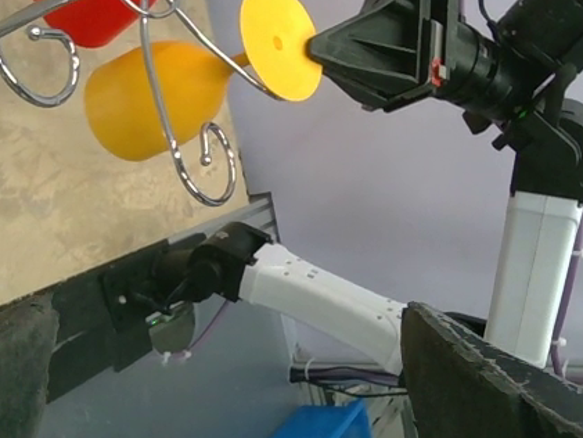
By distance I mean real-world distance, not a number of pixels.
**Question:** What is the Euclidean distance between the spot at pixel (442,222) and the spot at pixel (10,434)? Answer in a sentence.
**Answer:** It comes to 31.5 inches.

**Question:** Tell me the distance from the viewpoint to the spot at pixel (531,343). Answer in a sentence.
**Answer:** The spot at pixel (531,343) sits about 20.9 inches away.

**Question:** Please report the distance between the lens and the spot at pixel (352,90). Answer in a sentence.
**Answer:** That's 16.6 inches.

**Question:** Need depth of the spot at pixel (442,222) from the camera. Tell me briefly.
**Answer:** 34.1 inches, roughly.

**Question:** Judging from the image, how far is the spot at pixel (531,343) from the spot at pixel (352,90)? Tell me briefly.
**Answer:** Estimated: 11.1 inches.

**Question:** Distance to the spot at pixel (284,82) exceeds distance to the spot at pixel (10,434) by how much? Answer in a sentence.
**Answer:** The gap is 9.8 inches.

